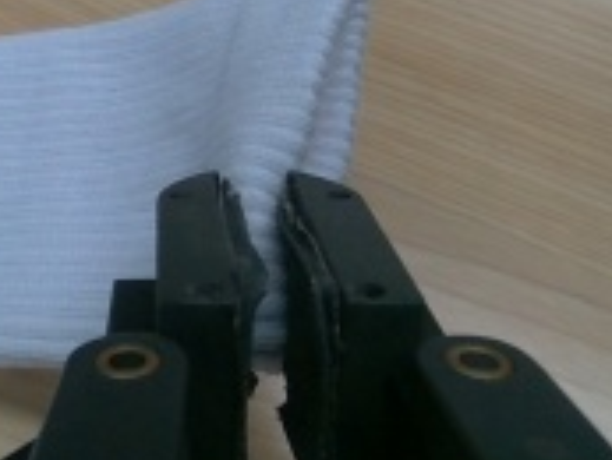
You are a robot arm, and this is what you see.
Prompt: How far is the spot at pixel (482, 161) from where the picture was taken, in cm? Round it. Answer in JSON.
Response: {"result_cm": 17}

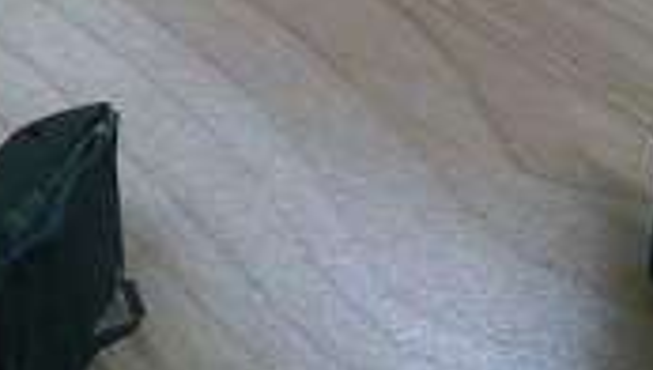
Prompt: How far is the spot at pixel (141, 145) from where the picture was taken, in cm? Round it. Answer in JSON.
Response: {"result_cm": 11}

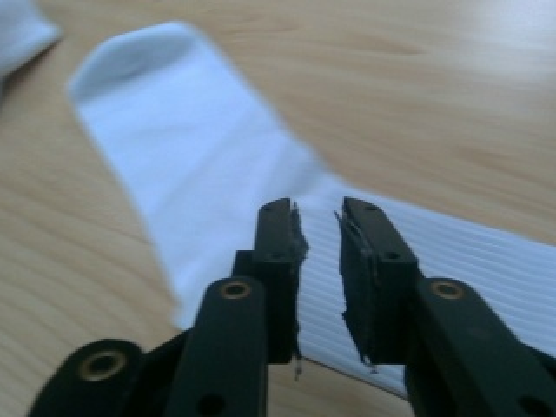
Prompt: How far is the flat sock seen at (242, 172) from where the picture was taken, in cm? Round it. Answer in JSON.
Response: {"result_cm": 18}

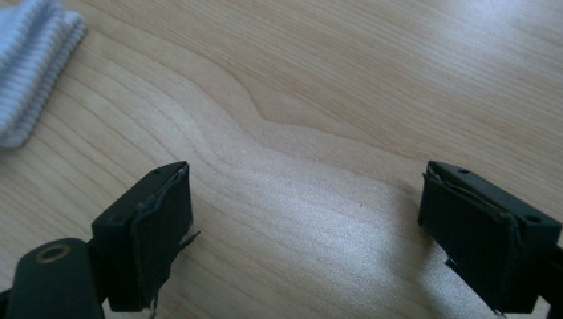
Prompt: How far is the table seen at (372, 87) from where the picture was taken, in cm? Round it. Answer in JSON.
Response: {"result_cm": 13}

